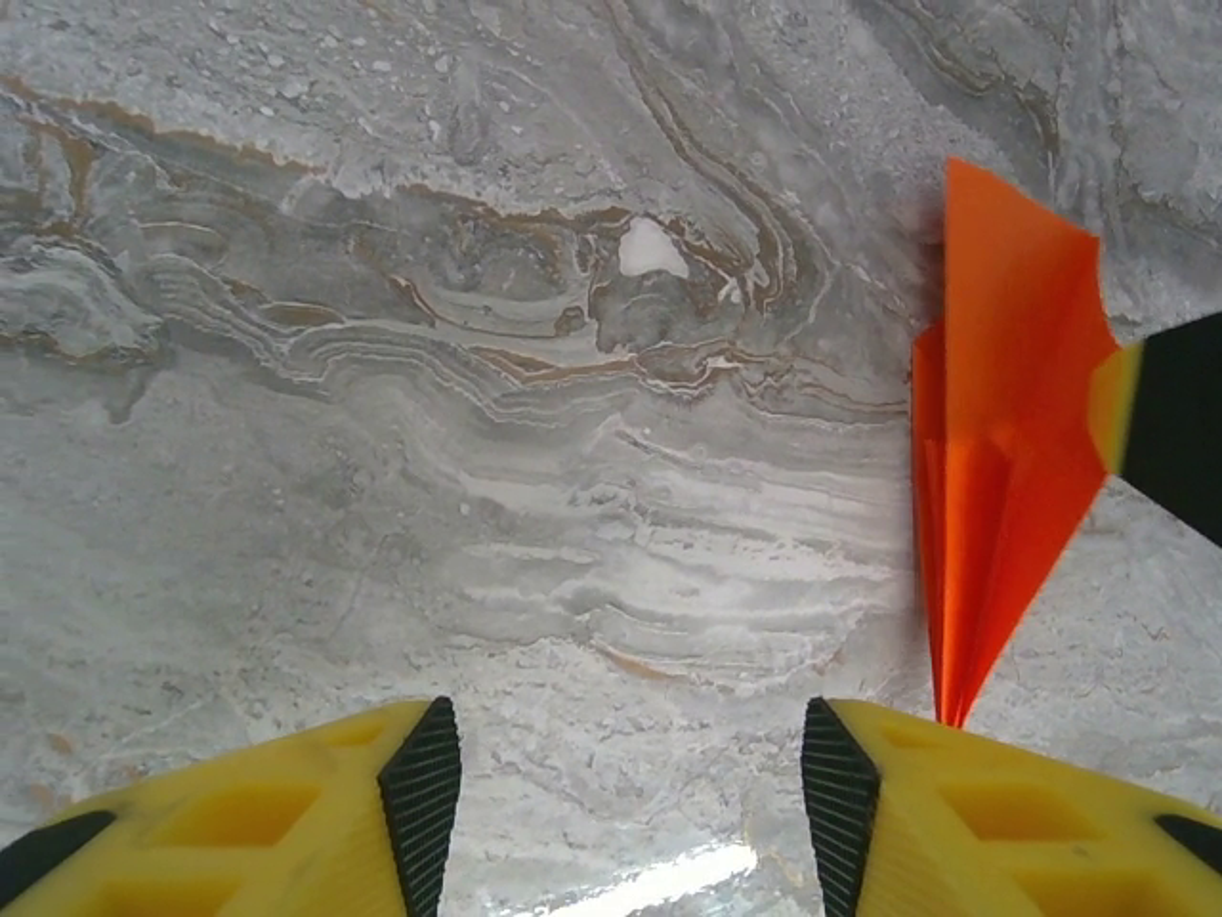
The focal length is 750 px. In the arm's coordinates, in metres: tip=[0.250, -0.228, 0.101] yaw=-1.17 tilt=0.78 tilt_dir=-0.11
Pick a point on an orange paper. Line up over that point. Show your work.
Orange paper: pixel (1007, 469)
Spot straight below the gripper: (464, 687)
Gap right in the picture ~ 0.170 m
Gap up in the picture ~ 0.063 m
Picture right, in the arm's axes = (cos(yaw), sin(yaw)) = (cos(-1.17), sin(-1.17)) = (0.390, -0.921)
Picture up, in the arm's axes = (-sin(yaw), cos(yaw)) = (0.921, 0.390)
Move = gap right * picture right + gap up * picture up = 0.170 * (0.390, -0.921) + 0.063 * (0.921, 0.390) = (0.124, -0.132) m
Goal = tip + move = (0.250, -0.228) + (0.124, -0.132) = (0.374, -0.360) m
Length of the move = sqrt(0.124**2 + (-0.132)**2) = 0.181 m
Lined up to begin with (within 0.02 m)? 0.181 >= 0.02, so no
